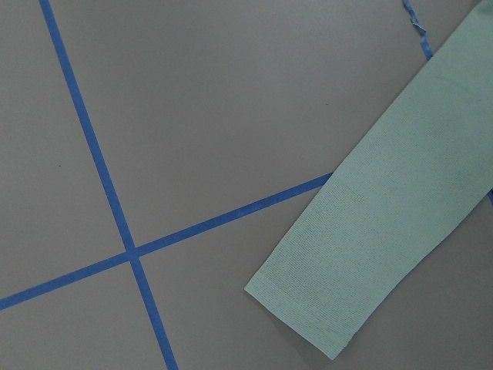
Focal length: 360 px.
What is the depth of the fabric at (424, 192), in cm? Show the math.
Actual size ≈ 14.3 cm
Endpoints: (362, 139), (460, 222)
Size in the image = sqrt((460 - 362)^2 + (222 - 139)^2) = 128 px
Depth = focal length * actual size / size in the image = 360 * 14.3 / 128 = 40.2 cm
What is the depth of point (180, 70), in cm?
39.6
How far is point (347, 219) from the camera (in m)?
0.39
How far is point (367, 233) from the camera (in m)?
0.39
